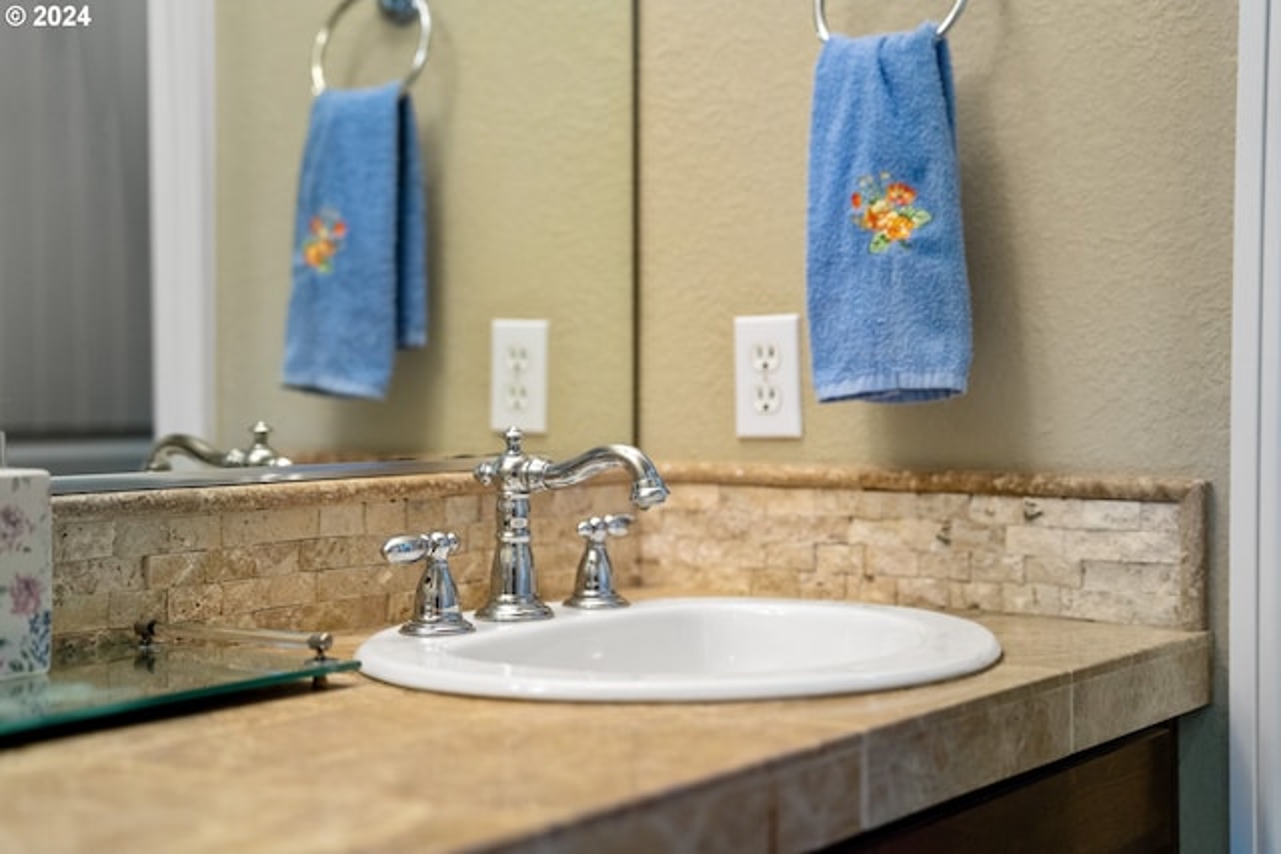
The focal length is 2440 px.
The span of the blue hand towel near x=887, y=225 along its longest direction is 1.0 ft.
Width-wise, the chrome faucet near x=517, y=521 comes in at 0.6 ft.
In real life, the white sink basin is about 1.7 ft long.
